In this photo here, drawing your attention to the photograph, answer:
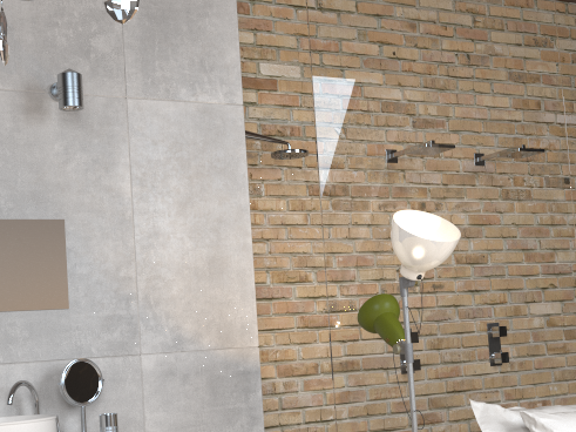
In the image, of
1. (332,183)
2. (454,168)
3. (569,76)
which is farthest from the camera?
(569,76)

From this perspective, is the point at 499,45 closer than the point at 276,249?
Yes

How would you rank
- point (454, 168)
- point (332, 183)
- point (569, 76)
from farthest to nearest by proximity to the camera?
point (569, 76)
point (454, 168)
point (332, 183)

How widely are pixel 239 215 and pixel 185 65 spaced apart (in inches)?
28.6

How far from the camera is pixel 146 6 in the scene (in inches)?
186

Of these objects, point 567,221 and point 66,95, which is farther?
point 567,221

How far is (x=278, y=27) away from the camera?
556 centimetres

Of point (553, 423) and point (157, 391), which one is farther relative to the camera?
point (157, 391)

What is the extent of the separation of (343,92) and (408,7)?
56 cm

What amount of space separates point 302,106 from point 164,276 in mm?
1435

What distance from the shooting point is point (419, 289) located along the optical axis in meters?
4.47

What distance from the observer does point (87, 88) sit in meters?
4.54

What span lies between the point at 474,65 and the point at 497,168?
485mm

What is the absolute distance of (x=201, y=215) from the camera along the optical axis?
472cm

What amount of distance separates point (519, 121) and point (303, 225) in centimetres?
126

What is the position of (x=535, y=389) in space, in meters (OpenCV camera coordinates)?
(1.13, 0.79, 4.71)

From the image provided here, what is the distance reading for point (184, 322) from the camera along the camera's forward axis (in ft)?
15.1

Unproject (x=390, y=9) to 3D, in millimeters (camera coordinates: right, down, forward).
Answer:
(448, -901, 4606)

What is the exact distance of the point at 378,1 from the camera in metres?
4.58

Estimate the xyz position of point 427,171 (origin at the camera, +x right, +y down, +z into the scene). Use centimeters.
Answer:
(61, -19, 458)

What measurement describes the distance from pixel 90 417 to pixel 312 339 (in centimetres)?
144

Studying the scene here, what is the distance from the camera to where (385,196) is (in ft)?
14.6

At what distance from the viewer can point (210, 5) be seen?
16.1 feet
